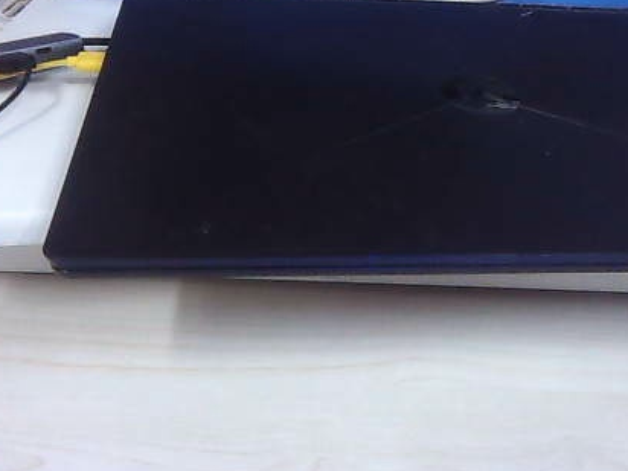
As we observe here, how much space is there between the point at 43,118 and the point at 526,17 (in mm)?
291

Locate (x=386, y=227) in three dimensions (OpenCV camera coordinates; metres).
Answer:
(0.026, -0.003, 0.245)

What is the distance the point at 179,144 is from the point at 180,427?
0.112 meters

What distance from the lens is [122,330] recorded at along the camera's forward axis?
0.940 feet

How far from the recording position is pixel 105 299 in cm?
29.9

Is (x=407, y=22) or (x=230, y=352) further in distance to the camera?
(x=407, y=22)

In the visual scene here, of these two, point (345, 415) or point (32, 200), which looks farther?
point (32, 200)

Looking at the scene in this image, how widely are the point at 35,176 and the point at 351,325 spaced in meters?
0.148

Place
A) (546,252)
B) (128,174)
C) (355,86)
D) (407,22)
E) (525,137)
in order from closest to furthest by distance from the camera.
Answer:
(546,252) < (128,174) < (525,137) < (355,86) < (407,22)

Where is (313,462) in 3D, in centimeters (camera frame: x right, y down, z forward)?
(0.0, 7.9, 24.1)

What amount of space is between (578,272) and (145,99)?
19.7cm

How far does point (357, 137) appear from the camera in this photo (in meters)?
0.295

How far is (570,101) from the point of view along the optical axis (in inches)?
13.19

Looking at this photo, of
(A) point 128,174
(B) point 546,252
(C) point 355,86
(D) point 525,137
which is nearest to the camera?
(B) point 546,252

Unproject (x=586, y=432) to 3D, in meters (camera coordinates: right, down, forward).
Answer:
(0.101, 0.073, 0.256)

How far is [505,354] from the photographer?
0.932ft

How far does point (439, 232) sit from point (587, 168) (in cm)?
8.5

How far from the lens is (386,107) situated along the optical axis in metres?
0.320

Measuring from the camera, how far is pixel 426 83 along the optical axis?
1.128 ft

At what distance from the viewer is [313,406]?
0.260 m

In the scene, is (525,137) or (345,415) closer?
(345,415)

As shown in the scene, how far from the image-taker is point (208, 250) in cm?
23.0

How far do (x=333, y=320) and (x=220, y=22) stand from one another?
197 millimetres
